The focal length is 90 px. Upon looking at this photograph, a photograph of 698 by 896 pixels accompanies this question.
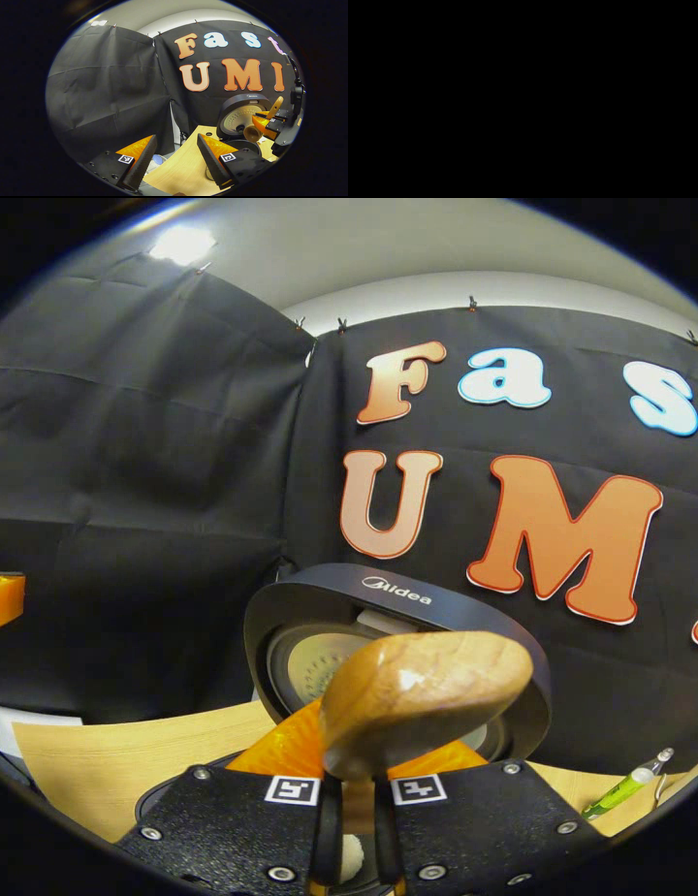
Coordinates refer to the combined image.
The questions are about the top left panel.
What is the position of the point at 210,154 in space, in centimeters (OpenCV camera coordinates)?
(4.3, 7.3, 7.3)

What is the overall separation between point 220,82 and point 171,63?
62.6cm

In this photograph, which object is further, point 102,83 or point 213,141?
point 102,83

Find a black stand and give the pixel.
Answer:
(297, 94)

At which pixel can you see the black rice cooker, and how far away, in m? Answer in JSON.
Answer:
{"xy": [245, 114], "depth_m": 0.239}

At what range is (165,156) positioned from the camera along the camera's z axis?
1.221 meters

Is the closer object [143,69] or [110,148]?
[110,148]

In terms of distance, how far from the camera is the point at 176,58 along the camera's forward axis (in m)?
0.904

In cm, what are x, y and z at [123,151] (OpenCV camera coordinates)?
(-6.2, 7.3, 7.4)

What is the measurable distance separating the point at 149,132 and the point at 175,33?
133.0 cm

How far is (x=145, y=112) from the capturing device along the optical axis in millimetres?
714

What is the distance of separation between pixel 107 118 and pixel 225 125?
649 mm

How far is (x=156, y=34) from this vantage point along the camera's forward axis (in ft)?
3.134

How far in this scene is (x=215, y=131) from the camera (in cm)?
64.4

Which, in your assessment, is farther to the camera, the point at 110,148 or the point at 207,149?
the point at 110,148

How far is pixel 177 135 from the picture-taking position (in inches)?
48.49

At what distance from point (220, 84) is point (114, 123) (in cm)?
90.8

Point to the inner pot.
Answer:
[242,146]

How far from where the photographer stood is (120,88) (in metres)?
0.539

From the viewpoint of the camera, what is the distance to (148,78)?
2.713 ft

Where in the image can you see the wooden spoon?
[251, 133]

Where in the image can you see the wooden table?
(184, 166)
